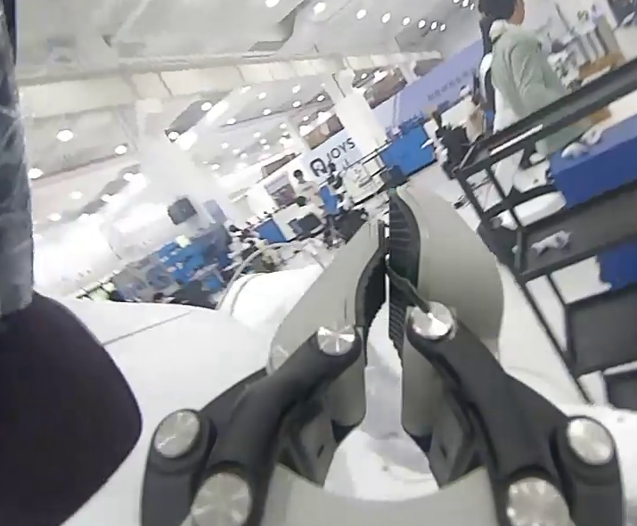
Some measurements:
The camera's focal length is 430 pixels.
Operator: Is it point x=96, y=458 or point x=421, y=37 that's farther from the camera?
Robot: Seen from the camera, of point x=96, y=458 and point x=421, y=37 the further one is point x=421, y=37.
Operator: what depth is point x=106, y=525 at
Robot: Looking through the camera, point x=106, y=525 is about 18.4 centimeters away.
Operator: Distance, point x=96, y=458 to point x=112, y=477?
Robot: The distance separating point x=96, y=458 and point x=112, y=477 is roughly 1.2 centimeters.
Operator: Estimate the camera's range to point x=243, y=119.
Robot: From the viewpoint of this photo, point x=243, y=119 is 622.7 centimeters away.
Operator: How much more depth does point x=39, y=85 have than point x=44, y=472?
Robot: With point x=44, y=472 set to zero depth, point x=39, y=85 sits at 408.4 centimeters.
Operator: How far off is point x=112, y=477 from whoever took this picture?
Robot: The distance from the camera to point x=112, y=477 comes out to 20.2 centimeters.
